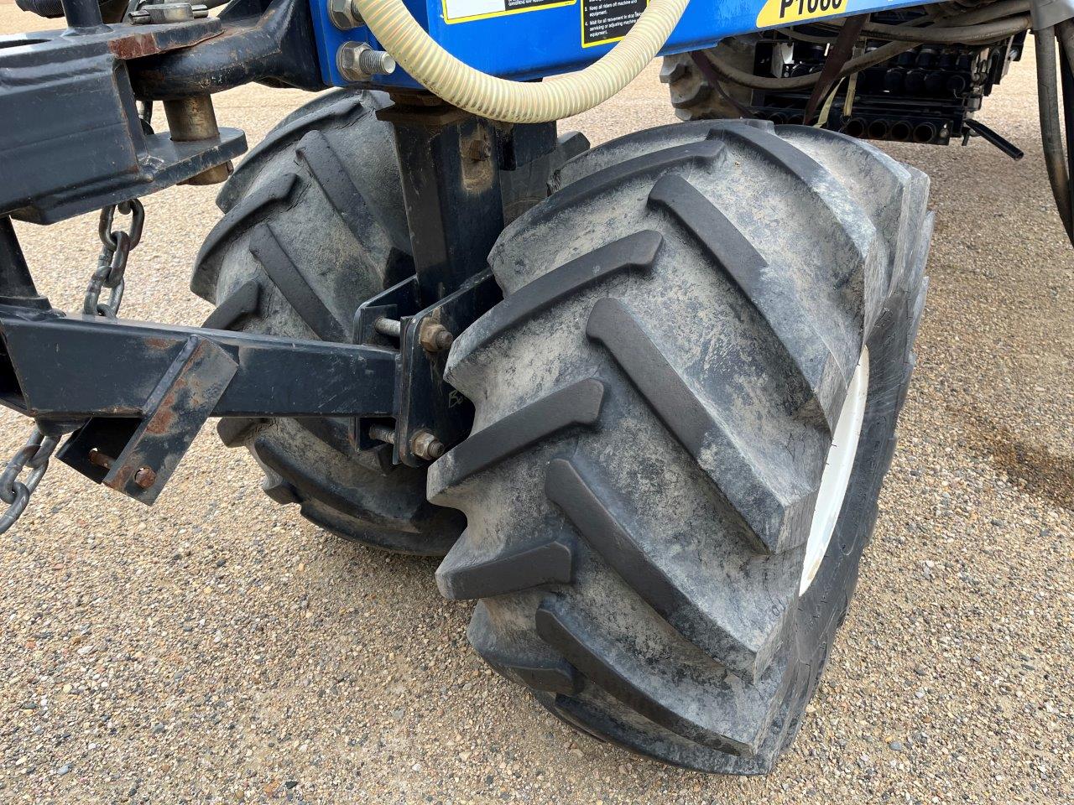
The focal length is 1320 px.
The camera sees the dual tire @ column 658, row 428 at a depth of 1.32 metres.
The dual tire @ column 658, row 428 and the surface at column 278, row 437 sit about 0.59 metres from each other.
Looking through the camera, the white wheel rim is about 1.89 metres away.
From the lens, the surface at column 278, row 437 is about 1.70 metres away.
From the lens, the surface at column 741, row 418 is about 1.34 metres away.
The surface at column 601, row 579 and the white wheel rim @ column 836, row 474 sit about 0.65 metres from each other.
